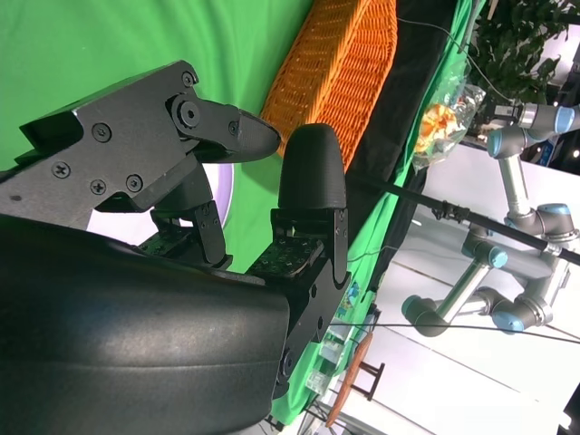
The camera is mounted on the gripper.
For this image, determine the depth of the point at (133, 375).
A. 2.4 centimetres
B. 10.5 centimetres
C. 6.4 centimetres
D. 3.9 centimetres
C
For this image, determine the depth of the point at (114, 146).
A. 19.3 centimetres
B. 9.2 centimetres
B
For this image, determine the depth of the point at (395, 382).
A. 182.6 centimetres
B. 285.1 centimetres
A
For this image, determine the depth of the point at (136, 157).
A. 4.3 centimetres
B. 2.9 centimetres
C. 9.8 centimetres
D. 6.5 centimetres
C
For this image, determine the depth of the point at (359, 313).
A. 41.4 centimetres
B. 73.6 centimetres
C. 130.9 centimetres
C
